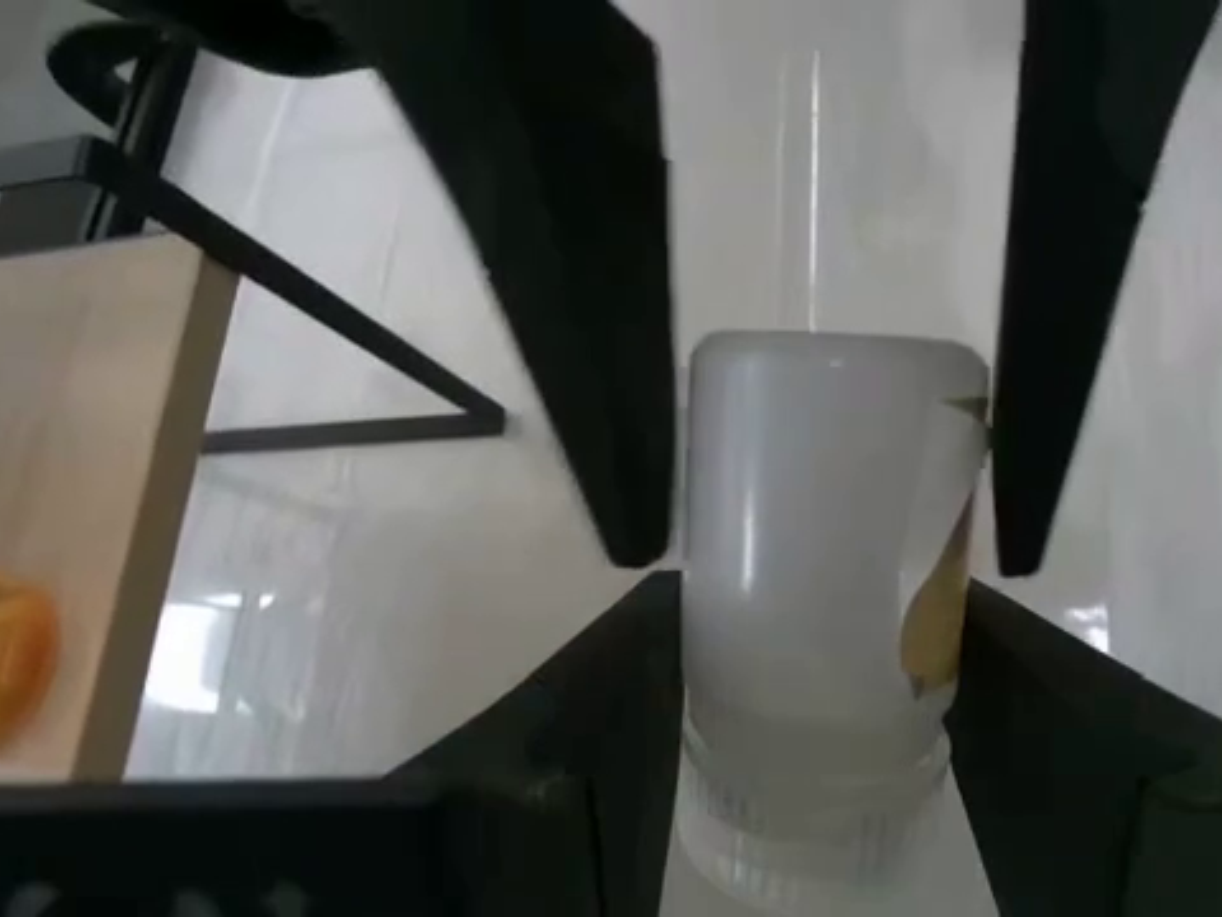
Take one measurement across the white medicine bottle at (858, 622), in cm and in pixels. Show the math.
Physical size: about 2.9 cm
Edge pixels: (683, 614), (960, 628)
Size in pixels = sqrt((960 - 683)^2 + (628 - 614)^2) = 277 px
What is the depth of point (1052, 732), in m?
0.071
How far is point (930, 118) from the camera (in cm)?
33.1
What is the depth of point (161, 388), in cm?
19.1
